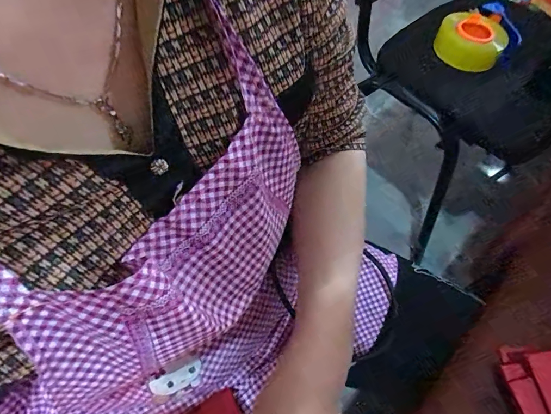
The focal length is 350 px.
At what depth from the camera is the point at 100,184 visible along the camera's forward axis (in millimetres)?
181

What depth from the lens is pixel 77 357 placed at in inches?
8.15

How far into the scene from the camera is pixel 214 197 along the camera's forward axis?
0.227m

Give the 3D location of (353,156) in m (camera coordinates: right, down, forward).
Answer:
(0.075, -0.048, 0.325)

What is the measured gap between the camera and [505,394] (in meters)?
0.290

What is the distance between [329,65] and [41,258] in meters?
0.225

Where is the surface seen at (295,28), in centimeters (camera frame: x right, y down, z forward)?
(1.3, -11.1, 21.5)

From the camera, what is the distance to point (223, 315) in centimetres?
26.1

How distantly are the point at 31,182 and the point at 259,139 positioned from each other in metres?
0.123

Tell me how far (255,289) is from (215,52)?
17.6 cm

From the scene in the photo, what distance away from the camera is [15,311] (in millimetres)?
171

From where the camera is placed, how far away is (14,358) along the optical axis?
0.200 metres

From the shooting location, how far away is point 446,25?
67.1cm

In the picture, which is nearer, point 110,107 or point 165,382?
point 110,107

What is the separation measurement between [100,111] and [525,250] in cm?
91.3

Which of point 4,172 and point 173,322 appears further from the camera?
point 173,322

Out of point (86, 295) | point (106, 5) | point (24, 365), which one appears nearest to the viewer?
point (106, 5)

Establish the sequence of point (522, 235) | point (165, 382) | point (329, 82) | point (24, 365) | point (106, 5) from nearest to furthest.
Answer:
point (106, 5) < point (24, 365) < point (329, 82) < point (165, 382) < point (522, 235)

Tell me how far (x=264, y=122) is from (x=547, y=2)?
182.9 centimetres

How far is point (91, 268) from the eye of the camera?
0.203m

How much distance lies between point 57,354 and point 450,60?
2.474ft

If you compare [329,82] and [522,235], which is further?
[522,235]

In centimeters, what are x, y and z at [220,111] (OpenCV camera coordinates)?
(-3.2, -5.6, 20.5)
